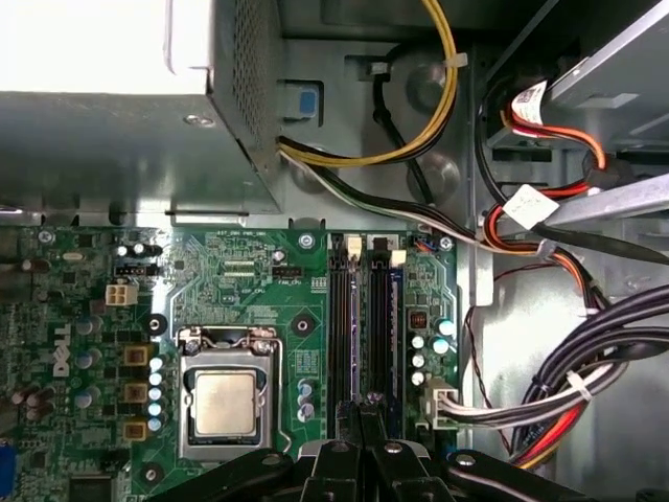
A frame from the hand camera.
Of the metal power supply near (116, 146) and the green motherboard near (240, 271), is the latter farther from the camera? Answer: Yes.
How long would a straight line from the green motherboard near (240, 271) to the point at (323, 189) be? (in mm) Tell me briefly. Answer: About 62mm.
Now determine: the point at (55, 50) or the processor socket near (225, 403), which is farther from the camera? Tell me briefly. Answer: The processor socket near (225, 403), by depth.
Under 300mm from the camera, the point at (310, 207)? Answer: Yes.
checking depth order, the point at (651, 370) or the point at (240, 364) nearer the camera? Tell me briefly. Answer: That would be the point at (240, 364).
